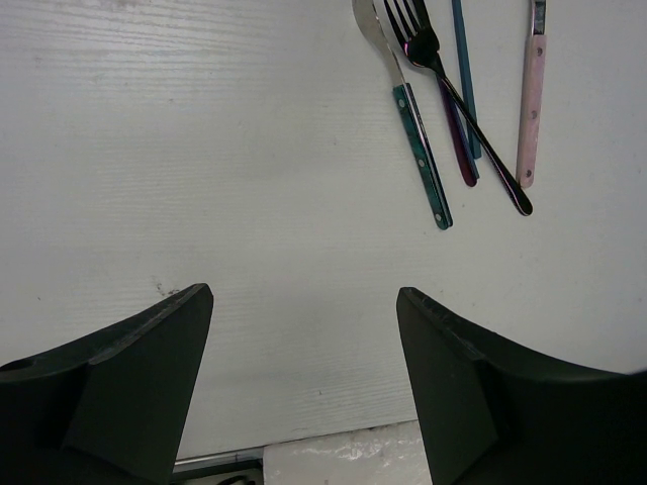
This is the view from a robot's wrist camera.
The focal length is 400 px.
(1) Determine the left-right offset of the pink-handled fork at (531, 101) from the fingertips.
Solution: Right: 17.1 cm
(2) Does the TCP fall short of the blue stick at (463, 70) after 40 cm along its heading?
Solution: No
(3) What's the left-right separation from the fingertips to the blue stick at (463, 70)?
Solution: Right: 11.1 cm
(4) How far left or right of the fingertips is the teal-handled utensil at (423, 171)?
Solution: Right: 8.3 cm
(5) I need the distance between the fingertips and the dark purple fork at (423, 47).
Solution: 21.3 cm
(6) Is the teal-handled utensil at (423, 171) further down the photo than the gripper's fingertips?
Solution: No
